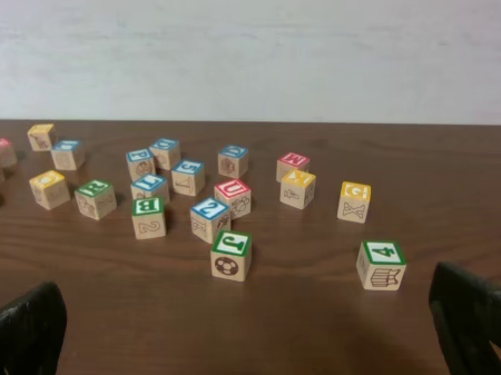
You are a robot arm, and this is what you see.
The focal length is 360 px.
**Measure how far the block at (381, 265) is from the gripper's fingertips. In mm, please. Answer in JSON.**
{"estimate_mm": 237}

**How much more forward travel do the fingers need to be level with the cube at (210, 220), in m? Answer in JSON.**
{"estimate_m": 0.22}

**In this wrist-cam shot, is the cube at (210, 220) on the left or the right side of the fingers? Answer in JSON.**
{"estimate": "left"}

